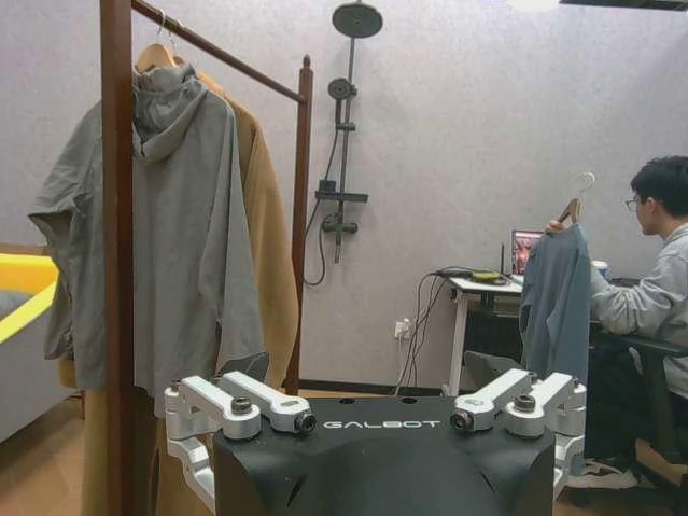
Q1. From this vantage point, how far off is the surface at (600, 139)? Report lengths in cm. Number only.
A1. 223.4

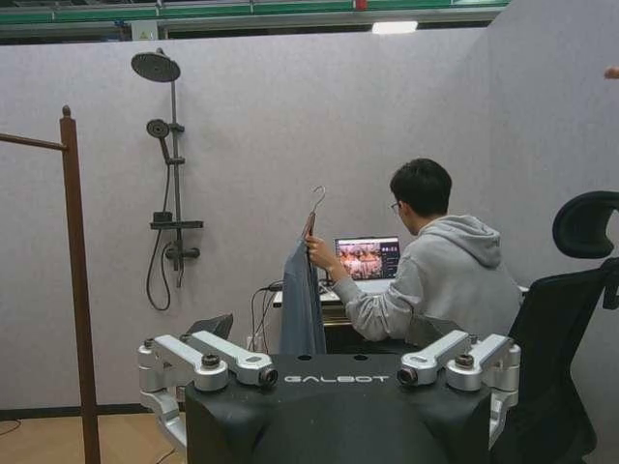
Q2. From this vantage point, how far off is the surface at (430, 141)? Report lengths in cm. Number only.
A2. 216.3

